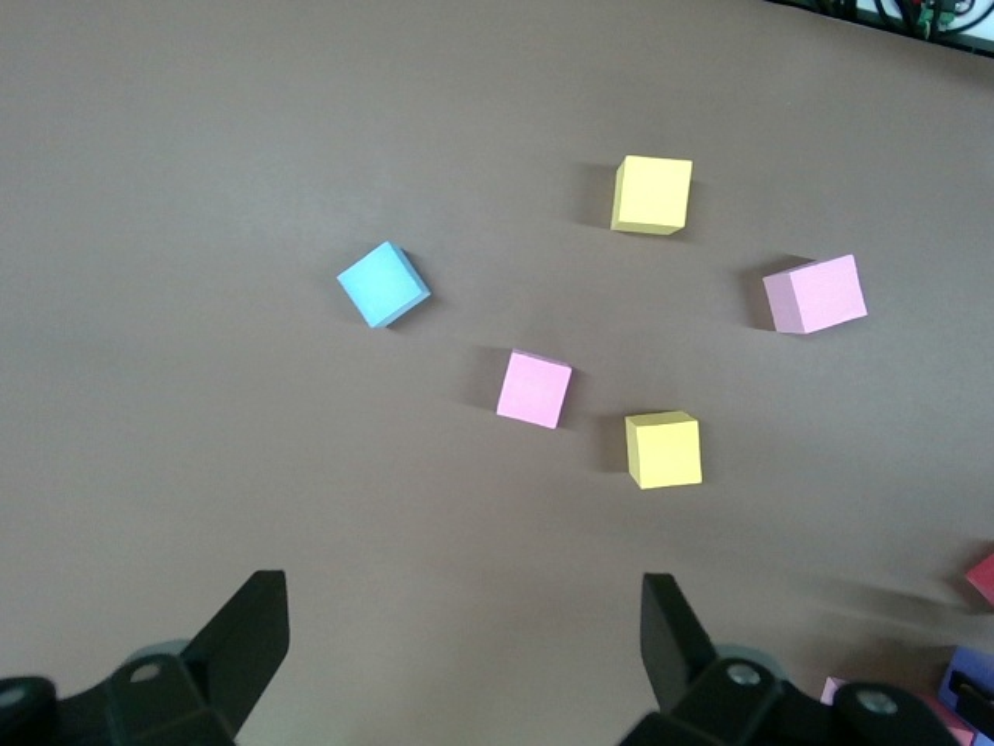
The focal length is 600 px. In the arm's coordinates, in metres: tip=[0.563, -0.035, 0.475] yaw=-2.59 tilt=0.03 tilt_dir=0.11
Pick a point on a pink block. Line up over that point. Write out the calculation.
Pink block: pixel (536, 381)
Spot straight below the gripper: (504, 410)
Gap right in the image: about 0.032 m
Gap up in the image: about 0.029 m
Image right, in the arm's axes = (cos(yaw), sin(yaw)) = (cos(-2.59), sin(-2.59)) = (-0.852, -0.524)
Image up, in the arm's axes = (-sin(yaw), cos(yaw)) = (0.524, -0.852)
Move = gap right * image right + gap up * image up = 0.032 * (-0.852, -0.524) + 0.029 * (0.524, -0.852) = (-0.012, -0.041) m
Goal = tip + move = (0.563, -0.035) + (-0.012, -0.041) = (0.551, -0.076) m
Distance to move = sqrt((-0.012)^2 + (-0.041)^2) = 0.043 m
Lined up to begin with (within 0.02 m)? 0.043 >= 0.02, so no
